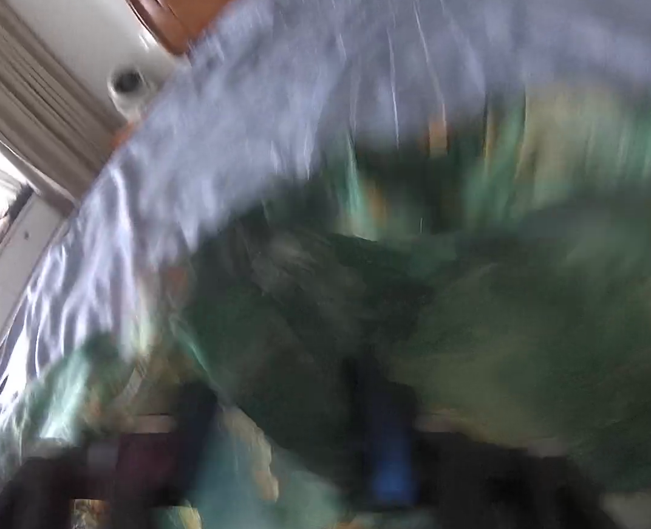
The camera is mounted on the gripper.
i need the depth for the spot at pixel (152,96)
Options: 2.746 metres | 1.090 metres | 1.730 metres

1.730 metres

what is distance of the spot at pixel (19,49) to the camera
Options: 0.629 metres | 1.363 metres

1.363 metres

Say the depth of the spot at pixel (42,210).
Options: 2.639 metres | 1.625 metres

1.625 metres

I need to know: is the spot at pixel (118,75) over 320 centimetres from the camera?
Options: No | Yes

No

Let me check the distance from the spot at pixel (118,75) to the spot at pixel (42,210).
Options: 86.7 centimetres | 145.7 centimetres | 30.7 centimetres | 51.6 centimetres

86.7 centimetres

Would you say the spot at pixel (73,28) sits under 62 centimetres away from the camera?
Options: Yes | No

No

